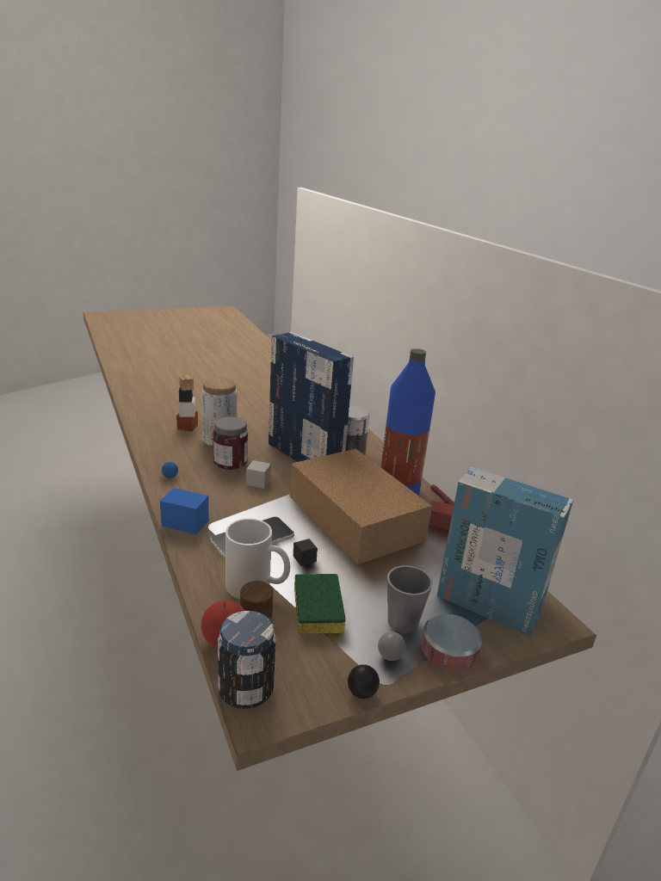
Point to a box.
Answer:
(359, 504)

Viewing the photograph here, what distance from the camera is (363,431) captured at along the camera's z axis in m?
1.402

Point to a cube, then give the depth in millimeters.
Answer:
(187, 422), 1499 millimeters

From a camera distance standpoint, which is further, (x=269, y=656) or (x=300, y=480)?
(x=300, y=480)

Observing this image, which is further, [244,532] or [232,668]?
[244,532]

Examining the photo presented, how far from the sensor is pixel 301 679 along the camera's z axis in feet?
2.807

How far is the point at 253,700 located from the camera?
2.611ft

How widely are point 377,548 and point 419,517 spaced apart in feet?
0.320

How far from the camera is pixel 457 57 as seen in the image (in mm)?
3525

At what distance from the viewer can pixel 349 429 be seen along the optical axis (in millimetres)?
1391

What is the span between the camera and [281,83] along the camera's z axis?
442.7 cm

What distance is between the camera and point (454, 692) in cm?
88.0

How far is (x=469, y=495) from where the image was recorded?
0.930 meters

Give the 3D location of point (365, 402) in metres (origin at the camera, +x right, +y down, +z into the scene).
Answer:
(0.121, -0.133, 2.172)

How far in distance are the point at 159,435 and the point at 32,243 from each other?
2.701 m

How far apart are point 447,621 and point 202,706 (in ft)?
3.942

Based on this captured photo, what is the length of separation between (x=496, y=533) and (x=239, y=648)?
41.2 centimetres

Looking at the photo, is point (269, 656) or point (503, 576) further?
point (503, 576)

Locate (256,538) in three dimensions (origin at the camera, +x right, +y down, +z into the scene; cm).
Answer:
(-12.2, 16.0, 101.9)
